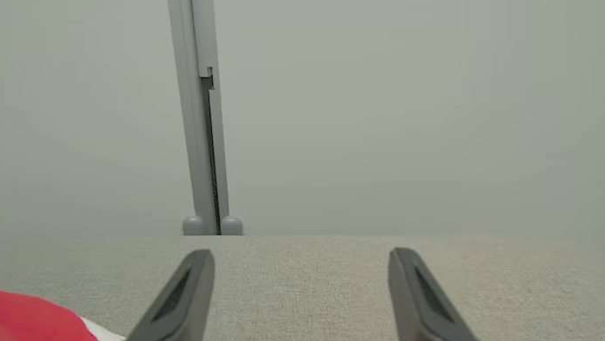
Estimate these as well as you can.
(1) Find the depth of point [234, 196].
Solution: 0.792 metres
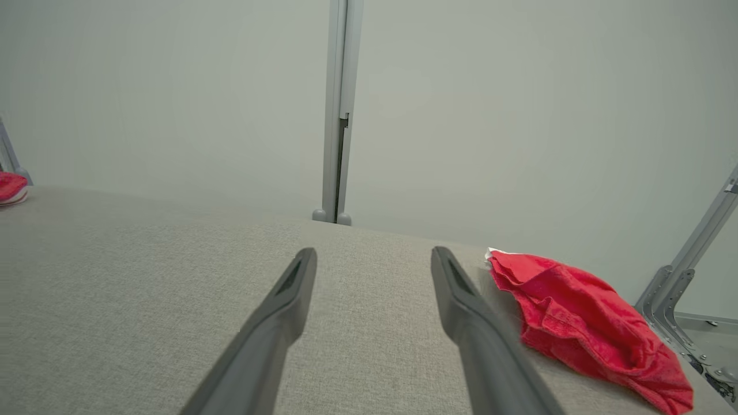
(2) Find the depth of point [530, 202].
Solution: 0.739 metres
